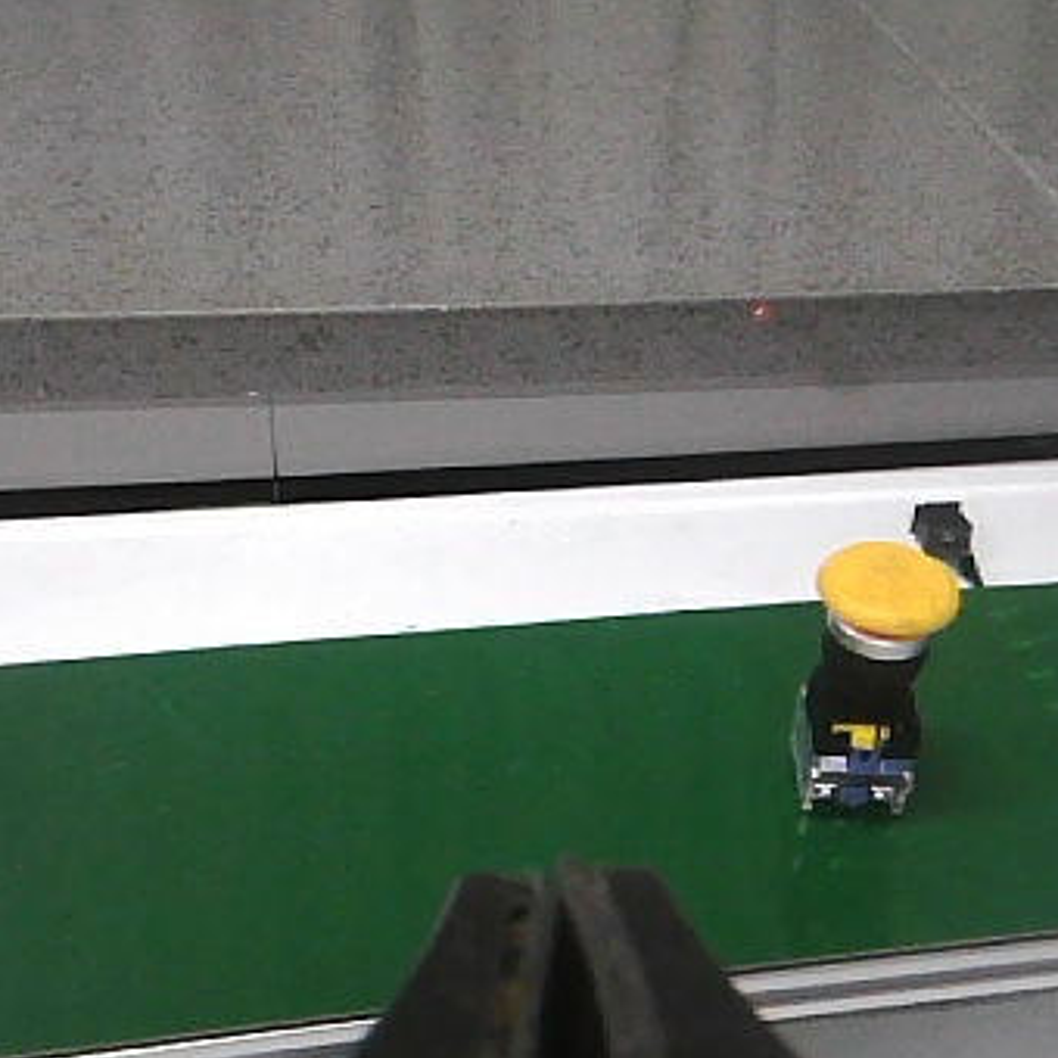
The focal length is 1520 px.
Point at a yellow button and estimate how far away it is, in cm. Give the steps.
Pixel: (888, 589)
Edge pixels: (823, 591), (959, 591)
Apparent size = 959 - 823 = 136 px
Actual size ≈ 3.6 cm
Depth = focal length * actual size / apparent size = 1520 * 3.6 / 136 = 40.2 cm
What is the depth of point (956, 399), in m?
0.705
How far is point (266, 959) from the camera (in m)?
0.395
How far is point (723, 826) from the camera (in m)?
0.437
